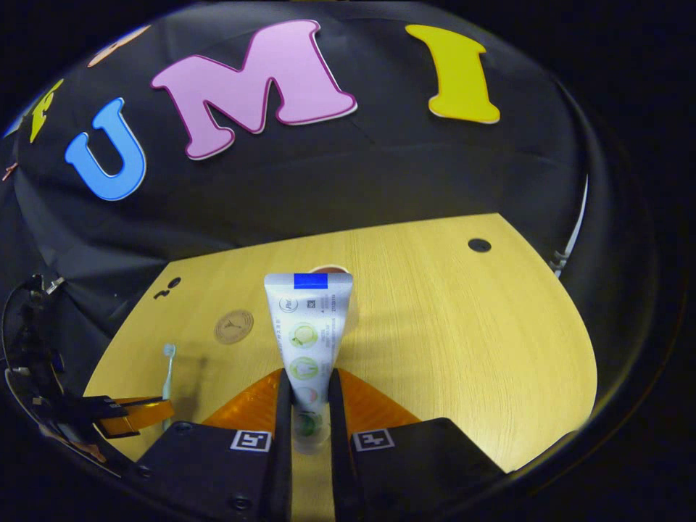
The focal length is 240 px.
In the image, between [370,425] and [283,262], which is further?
[283,262]

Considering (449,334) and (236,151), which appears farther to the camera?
(236,151)

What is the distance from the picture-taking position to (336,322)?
3.92 inches

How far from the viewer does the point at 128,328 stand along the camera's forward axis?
0.432m

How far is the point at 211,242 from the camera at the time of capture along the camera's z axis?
61.9 centimetres

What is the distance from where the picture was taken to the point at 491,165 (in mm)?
442

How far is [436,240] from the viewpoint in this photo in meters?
0.539

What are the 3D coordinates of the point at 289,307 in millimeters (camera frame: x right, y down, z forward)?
(-24, 22, 94)

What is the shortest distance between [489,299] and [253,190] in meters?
0.559

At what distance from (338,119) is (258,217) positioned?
0.343 m

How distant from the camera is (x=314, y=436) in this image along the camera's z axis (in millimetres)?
118

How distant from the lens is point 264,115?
34.3cm

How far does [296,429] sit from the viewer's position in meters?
0.116

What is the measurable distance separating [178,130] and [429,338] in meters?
0.653

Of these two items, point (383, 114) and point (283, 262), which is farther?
point (283, 262)

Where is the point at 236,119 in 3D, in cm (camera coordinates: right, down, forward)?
(-20.0, -31.9, 33.7)

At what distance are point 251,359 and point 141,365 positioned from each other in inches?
12.48
